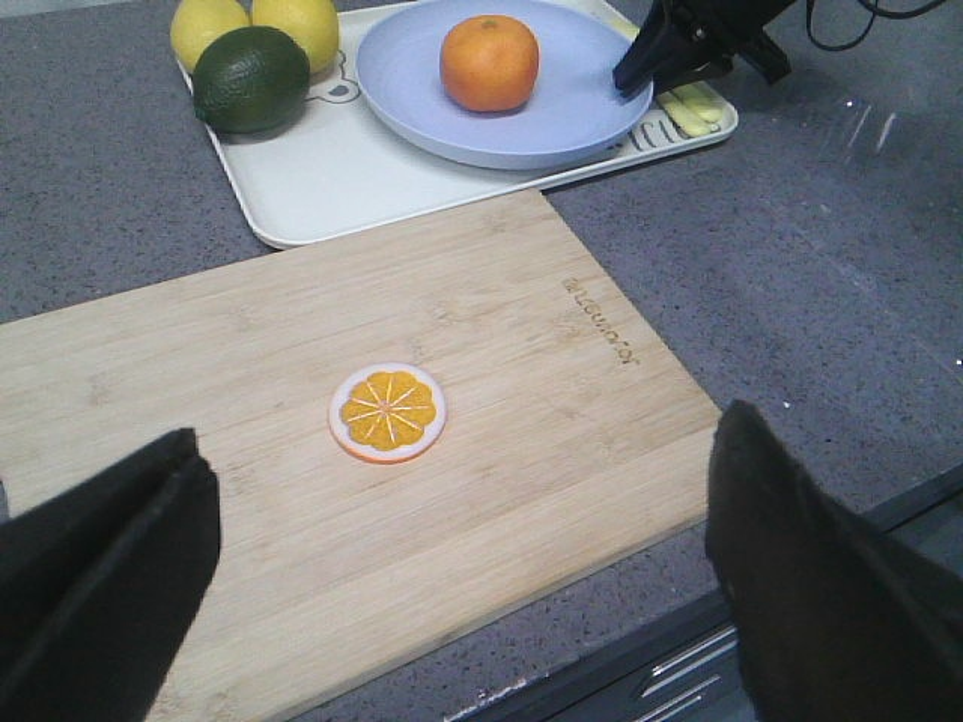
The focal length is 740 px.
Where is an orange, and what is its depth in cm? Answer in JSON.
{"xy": [489, 51], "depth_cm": 51.4}
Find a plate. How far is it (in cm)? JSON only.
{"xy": [577, 116], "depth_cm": 56.9}
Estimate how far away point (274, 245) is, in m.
0.447
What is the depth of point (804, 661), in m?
0.082
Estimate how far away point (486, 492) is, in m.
0.343
